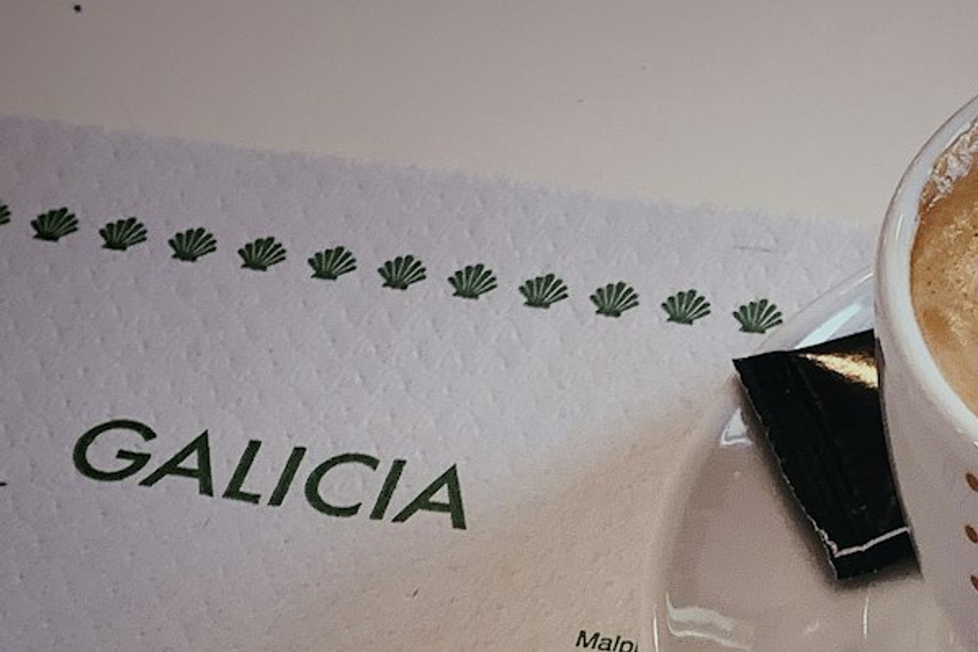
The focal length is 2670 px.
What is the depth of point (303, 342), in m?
0.418
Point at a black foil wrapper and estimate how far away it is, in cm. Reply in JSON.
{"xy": [831, 448], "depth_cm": 36.3}
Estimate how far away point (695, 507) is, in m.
0.357
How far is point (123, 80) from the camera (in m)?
0.470
